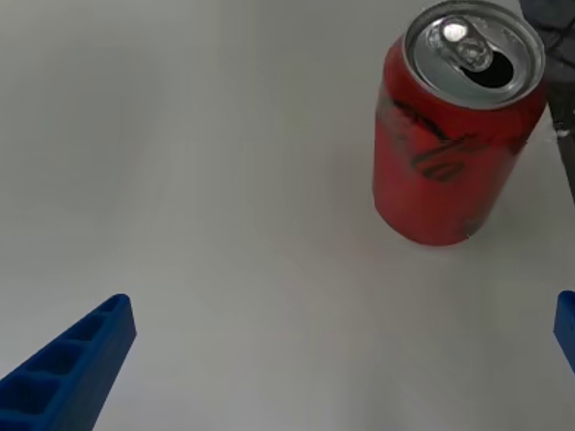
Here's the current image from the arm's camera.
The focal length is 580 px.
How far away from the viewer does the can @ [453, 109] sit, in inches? 8.3 in
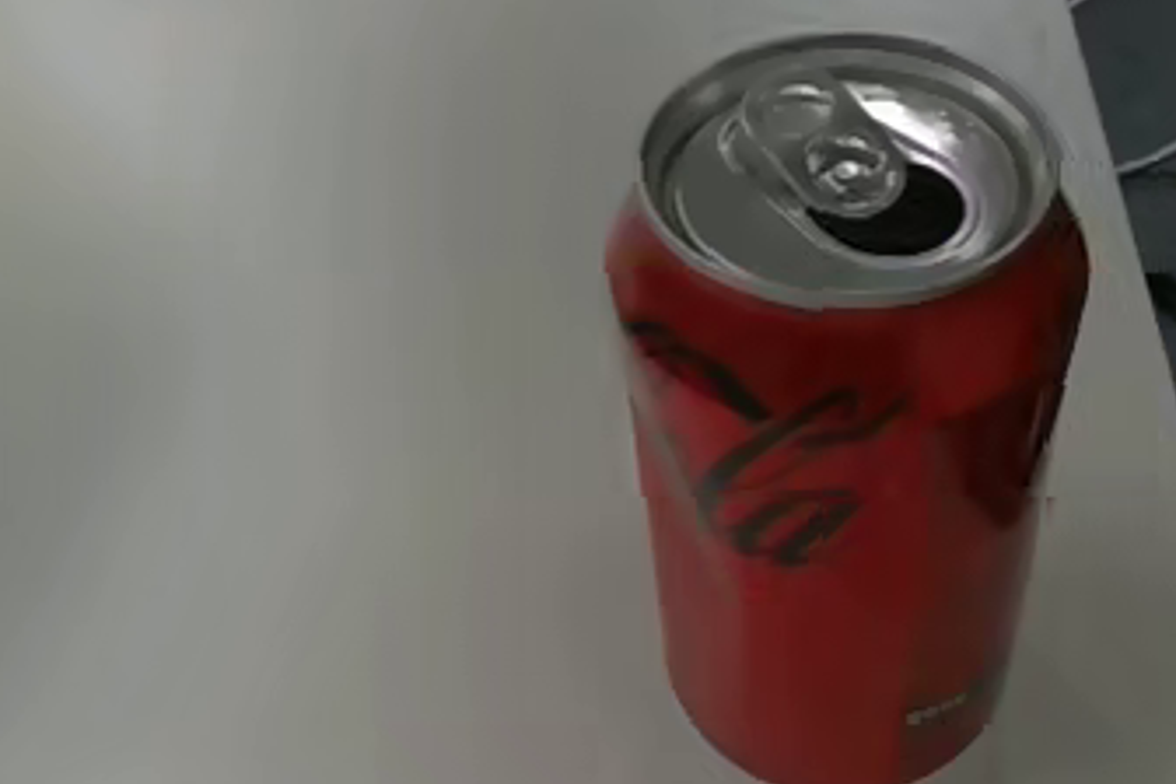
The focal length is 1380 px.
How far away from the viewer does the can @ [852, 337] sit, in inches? 6.5 in
